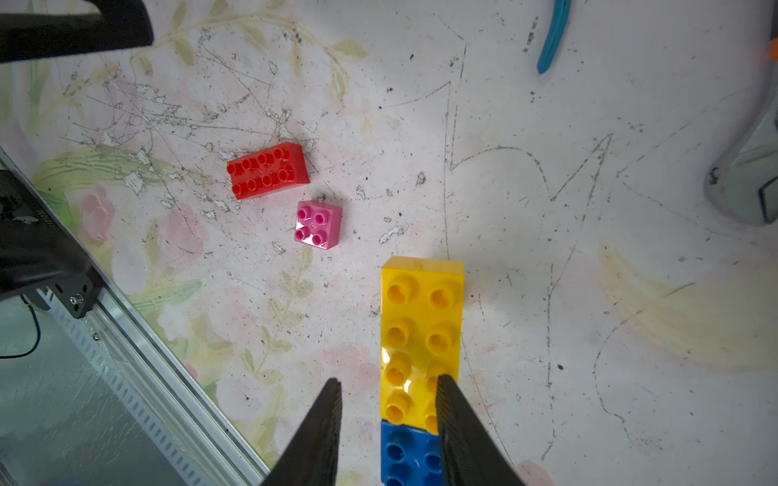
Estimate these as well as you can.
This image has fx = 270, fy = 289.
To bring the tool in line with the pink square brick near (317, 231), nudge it left.
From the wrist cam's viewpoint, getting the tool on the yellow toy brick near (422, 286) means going up.
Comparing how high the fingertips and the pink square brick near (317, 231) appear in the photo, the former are lower.
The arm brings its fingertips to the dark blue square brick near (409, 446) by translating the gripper 9 mm right, 38 mm down and 4 mm forward.
